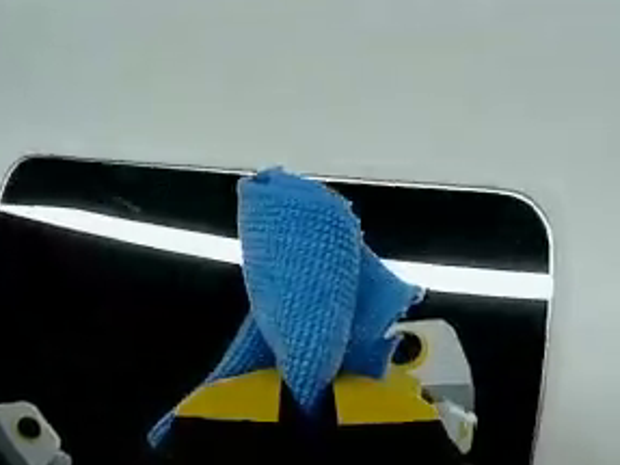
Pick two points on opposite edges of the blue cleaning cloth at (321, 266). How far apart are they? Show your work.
Real size ≈ 4.3 cm
Edge pixels: (289, 389), (341, 196)
Size in the image = √((341 - 289)² + (389 - 196)²) = 200 px
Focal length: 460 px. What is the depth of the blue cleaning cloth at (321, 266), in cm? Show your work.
Depth = focal length × real size / size in the image = 460 × 4.3 / 200 = 9.9 cm
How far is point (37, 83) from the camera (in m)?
0.218
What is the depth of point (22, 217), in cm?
18.3
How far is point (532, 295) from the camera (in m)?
0.121
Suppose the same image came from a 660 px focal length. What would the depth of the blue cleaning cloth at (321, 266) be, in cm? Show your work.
Depth = focal length × real size / size in the image = 660 × 4.3 / 200 = 14.2 cm
